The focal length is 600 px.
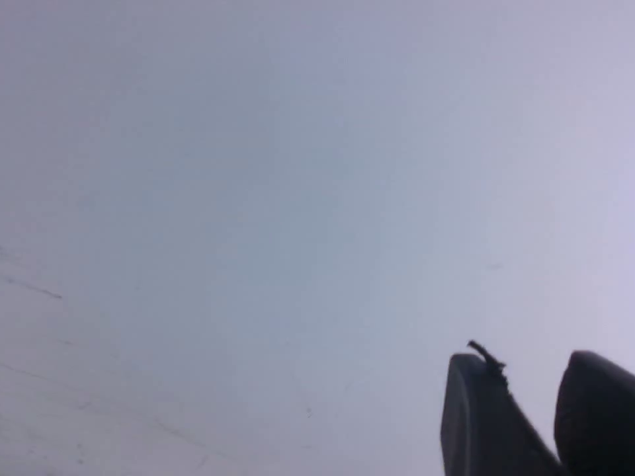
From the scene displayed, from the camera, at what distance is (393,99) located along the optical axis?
625 mm

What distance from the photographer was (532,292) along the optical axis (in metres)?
0.697

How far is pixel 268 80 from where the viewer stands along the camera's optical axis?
2.001 feet

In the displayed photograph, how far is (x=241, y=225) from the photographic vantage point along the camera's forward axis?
64.8cm

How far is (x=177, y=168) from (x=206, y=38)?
135 millimetres

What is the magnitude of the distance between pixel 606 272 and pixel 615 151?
137mm

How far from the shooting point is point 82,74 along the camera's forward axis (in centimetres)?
59.3

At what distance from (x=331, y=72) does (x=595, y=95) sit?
0.278 metres

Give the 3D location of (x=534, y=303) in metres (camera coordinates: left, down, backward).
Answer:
(-0.249, 0.076, -0.701)

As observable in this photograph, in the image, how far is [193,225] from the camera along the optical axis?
25.33 inches

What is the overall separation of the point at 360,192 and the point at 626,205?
296mm

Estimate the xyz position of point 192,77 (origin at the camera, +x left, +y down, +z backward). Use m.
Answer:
(0.126, -0.162, -0.603)

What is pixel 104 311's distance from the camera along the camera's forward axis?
660 millimetres

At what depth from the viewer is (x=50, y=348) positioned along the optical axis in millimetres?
666

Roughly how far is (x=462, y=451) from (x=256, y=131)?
1.799 feet

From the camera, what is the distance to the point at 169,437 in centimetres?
70.9

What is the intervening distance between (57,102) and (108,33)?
0.284ft

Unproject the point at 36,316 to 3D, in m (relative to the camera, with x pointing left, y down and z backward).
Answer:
(0.313, 0.087, -0.655)
